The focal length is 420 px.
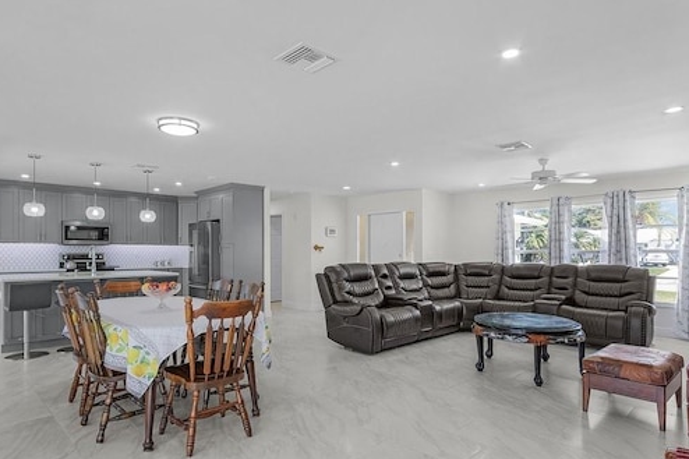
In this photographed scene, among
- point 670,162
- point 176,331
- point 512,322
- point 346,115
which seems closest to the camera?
point 176,331

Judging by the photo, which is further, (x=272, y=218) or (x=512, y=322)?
(x=272, y=218)

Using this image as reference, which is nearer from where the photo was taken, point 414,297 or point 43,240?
point 414,297

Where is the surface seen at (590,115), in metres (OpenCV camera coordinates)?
(2.13, -0.99, 3.55)

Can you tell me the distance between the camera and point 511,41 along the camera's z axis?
2292 mm

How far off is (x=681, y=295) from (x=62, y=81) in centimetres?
779

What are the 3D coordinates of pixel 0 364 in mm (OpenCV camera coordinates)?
(-3769, 1489, 4726)

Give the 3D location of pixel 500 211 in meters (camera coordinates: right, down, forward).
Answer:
(3.00, -0.35, 7.95)

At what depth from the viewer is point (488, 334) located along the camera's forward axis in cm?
422

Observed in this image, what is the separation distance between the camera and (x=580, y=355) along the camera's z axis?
4.23m

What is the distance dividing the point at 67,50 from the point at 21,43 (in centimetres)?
22

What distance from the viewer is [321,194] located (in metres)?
8.88

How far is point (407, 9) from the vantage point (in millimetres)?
2012

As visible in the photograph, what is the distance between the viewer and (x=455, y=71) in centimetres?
272

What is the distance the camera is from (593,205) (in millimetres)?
7076

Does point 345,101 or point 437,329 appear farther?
point 437,329

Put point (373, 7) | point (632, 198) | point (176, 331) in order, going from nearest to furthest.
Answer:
1. point (373, 7)
2. point (176, 331)
3. point (632, 198)

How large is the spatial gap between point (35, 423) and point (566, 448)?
3736mm

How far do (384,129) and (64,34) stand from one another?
2.56 metres

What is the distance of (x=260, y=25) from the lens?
219cm

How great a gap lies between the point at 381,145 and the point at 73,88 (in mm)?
2851

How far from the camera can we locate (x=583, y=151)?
488cm

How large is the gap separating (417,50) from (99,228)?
7.59 meters
